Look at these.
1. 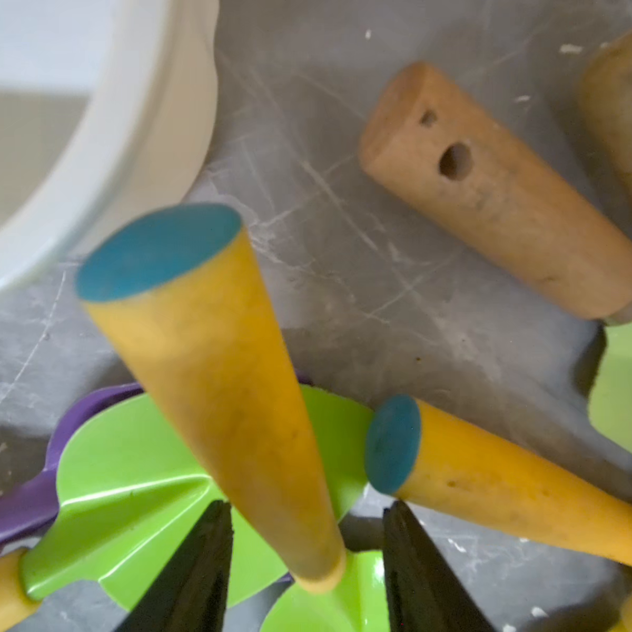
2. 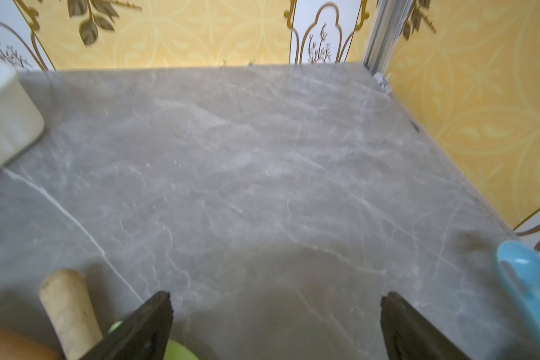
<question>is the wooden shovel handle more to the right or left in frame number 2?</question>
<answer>left</answer>
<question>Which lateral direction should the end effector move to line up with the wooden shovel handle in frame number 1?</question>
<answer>right</answer>
